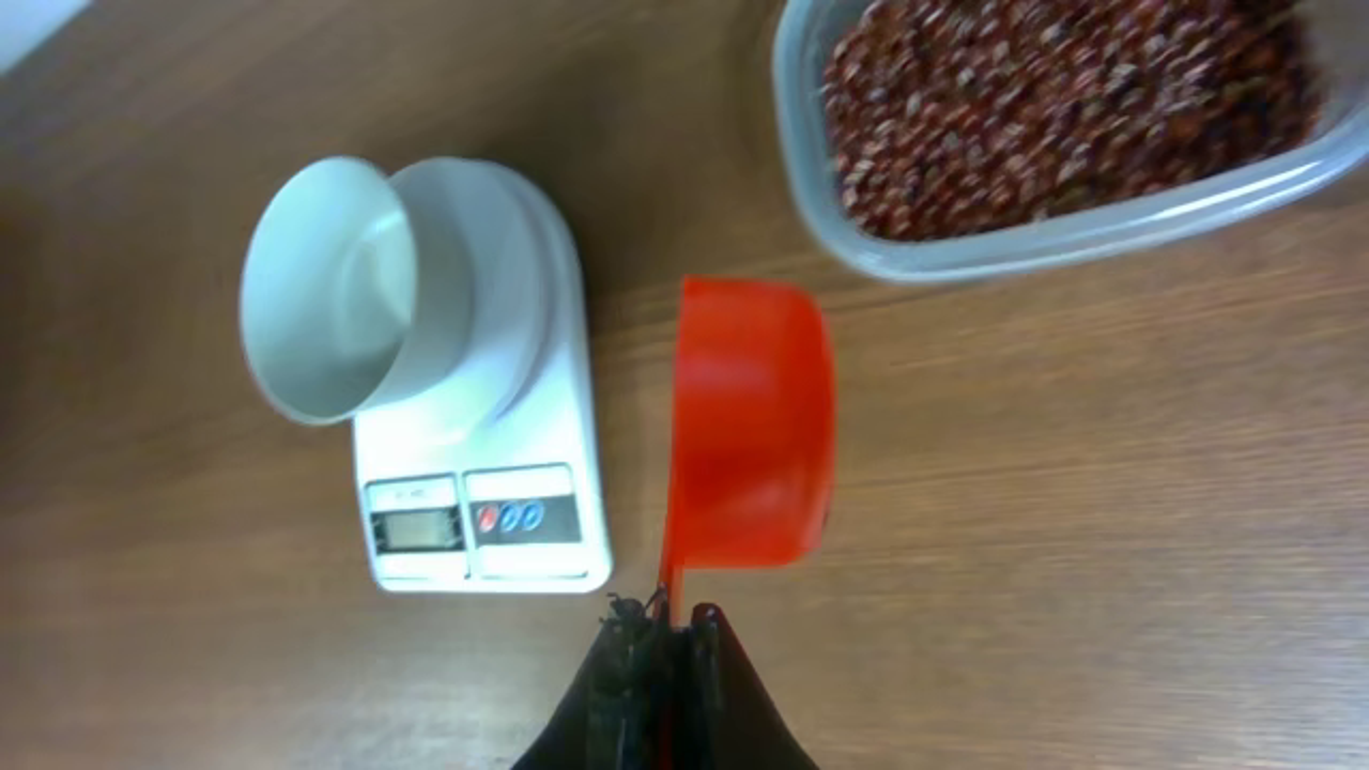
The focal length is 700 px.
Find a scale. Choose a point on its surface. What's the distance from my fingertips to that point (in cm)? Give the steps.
Where the fingertips would meet: pixel (677, 639), depth ~ 9.5 cm
Scale: pixel (478, 469), depth ~ 35.0 cm
Ahead = object depth - fingertip depth = 35.0 - 9.5 = 25.5 cm
Right of the fingertips ~ -10.1 cm
Down from the fingertips ~ 0.8 cm
Distance = sqrt(ahead**2 + right**2 + down**2) = sqrt(25.5**2 + (-10.1)**2 + 0.8**2) = 27.4 cm
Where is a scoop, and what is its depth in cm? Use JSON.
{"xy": [754, 448], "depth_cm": 11.0}
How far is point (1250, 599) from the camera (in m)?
0.23
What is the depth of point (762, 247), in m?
0.31
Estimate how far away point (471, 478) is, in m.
0.35
